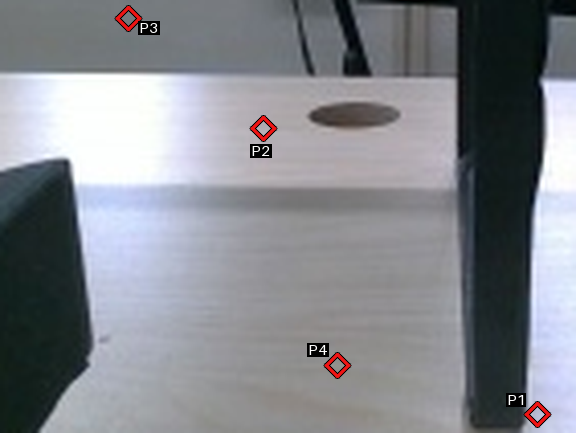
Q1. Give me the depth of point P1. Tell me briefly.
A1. Looks like 24.7 centimeters.

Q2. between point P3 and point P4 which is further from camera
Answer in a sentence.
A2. Point P3, it's more distant.

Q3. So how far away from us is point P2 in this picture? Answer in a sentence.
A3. The depth is 50.6 centimeters.

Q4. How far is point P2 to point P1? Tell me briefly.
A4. Around 29.1 centimeters, point to point.

